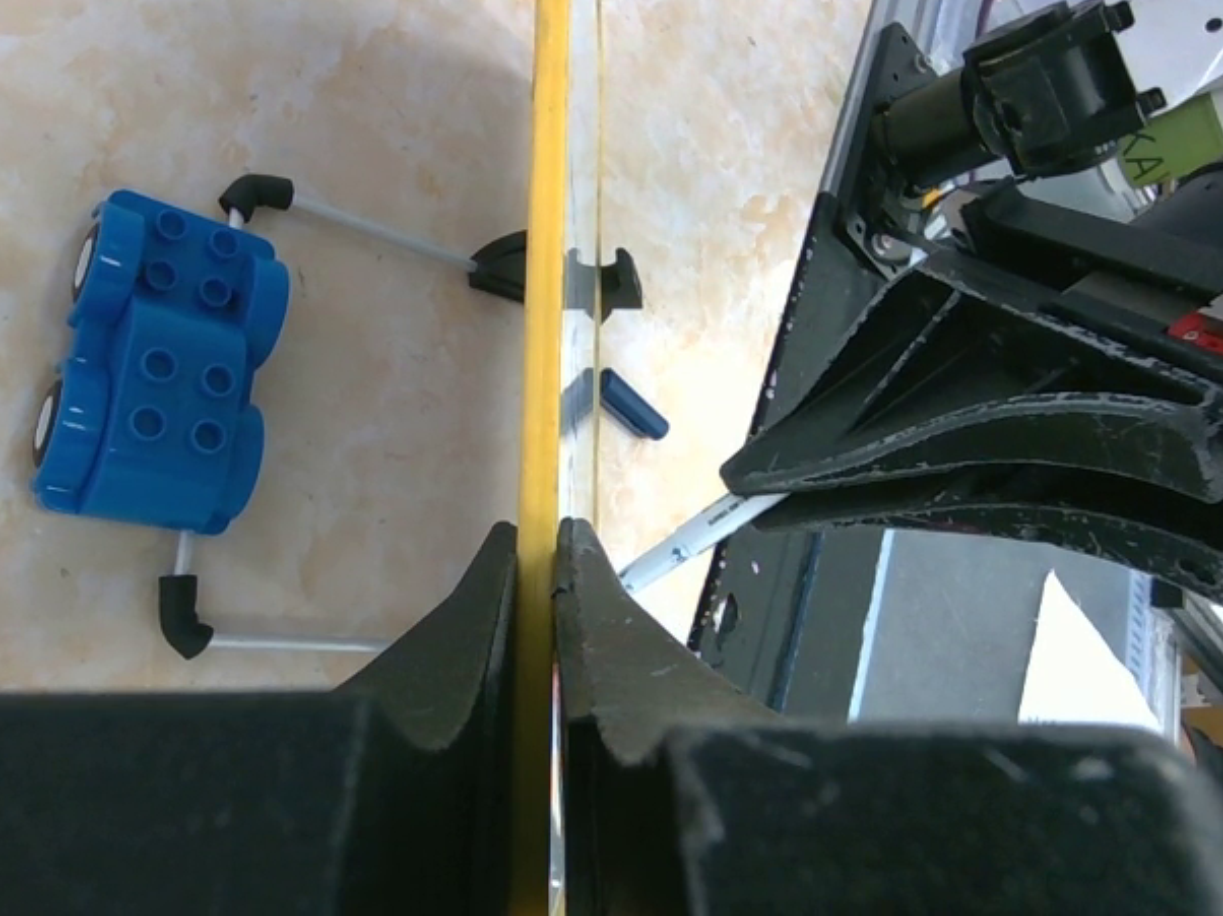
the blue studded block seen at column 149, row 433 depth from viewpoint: 23.3 centimetres
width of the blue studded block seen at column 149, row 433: 5.1 centimetres
